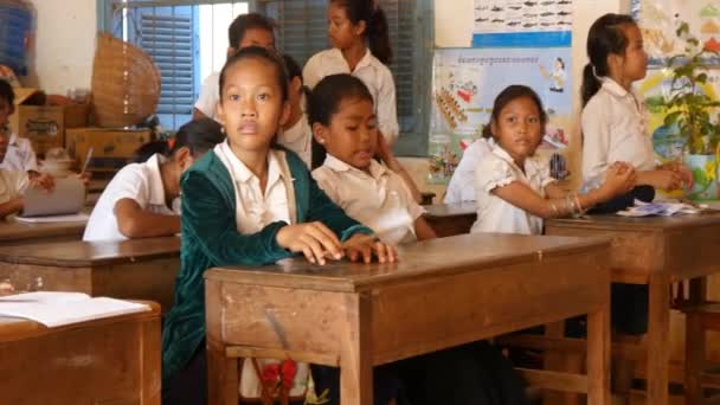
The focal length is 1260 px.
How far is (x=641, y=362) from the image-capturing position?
4.71 m

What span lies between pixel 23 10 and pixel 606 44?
4359 millimetres

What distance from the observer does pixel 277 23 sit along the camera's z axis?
673 cm

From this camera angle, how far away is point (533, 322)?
2855 mm

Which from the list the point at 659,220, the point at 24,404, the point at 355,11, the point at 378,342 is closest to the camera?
the point at 24,404

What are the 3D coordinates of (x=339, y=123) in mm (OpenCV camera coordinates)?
(-55, -209, 3359)

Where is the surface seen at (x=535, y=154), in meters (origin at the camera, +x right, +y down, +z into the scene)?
(0.59, -0.16, 4.23)

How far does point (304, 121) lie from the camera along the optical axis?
4.53 meters

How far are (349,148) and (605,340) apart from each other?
824 millimetres

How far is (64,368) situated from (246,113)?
37.3 inches

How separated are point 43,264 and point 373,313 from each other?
103 centimetres

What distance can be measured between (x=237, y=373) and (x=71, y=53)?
5403mm

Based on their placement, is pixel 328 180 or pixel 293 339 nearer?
pixel 293 339

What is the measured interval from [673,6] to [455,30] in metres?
1.09

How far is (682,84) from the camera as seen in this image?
5.45 metres

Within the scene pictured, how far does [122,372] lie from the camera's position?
2.08 metres

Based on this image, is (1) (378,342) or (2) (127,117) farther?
(2) (127,117)

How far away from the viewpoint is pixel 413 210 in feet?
11.3

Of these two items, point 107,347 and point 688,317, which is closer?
point 107,347

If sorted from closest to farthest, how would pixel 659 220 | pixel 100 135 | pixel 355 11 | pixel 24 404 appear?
pixel 24 404, pixel 659 220, pixel 355 11, pixel 100 135

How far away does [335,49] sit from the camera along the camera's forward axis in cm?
518

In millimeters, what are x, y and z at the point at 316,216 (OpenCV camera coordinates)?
(-99, 31, 2895)

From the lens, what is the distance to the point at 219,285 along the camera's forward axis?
2.49m
